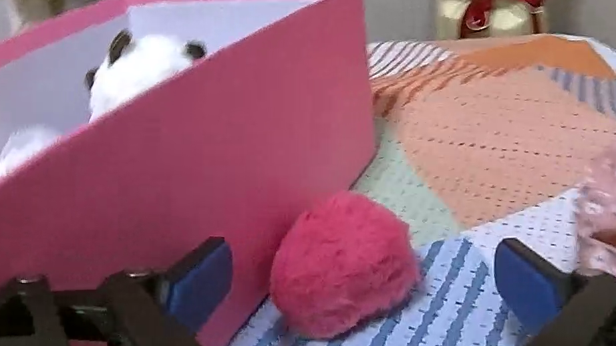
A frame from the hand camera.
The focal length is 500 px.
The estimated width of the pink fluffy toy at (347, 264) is 2 inches.
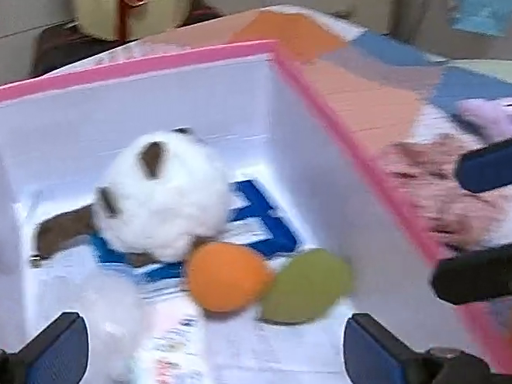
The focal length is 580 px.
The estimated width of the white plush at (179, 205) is 3 inches.
